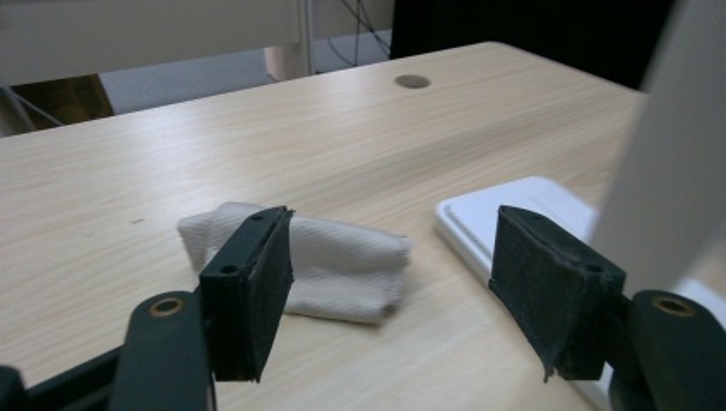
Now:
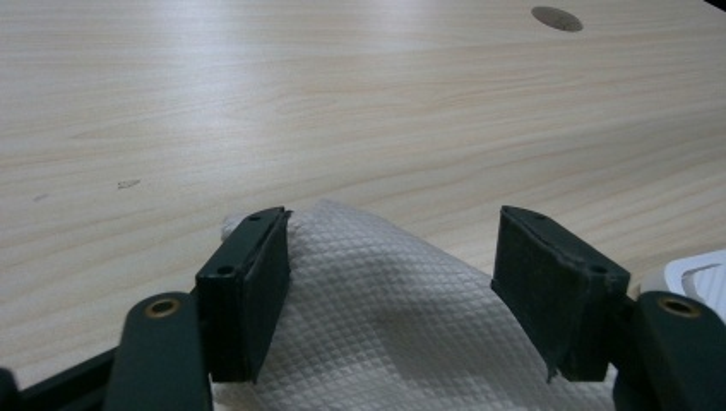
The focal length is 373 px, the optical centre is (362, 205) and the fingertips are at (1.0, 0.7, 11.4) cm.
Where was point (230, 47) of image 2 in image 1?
[190, 139]
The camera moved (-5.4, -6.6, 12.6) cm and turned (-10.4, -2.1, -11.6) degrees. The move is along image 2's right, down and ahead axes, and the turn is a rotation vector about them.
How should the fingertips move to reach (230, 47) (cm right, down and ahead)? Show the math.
In image 1: (190, 139)
Lens distortion: small
With the camera's turn undone = (190, 139) rotated by (10.4, 2.1, 11.6) degrees = (221, 34)
Disparity in y = 34 - 47 = -13 px
Pixels from centre = 34 - 205 = -171 px
Depth = (focal length * move down - pixels from centre * move ahead) / disparity = (373 * (-6.6) - (-171) * 12.6) / (-13) = (-2461.8 - (-2154.6)) / (-13) = -307.2 / (-13) = 23.6 cm
Right of the camera = (x - centre x) * depth / focal length = (230 - 362) * 23.6 / 373 = -8.4 cm
Down from the camera = (y - centre y) * depth / focal length = (47 - 205) * 23.6 / 373 = -10.0 cm
From the fingertips = (right, down, depth) - fingertips = (-8.4, -10.0, 23.6) - (1.0, 0.7, 11.4) = (-9.4, -10.7, 12.2) cm
Between the fingers? no
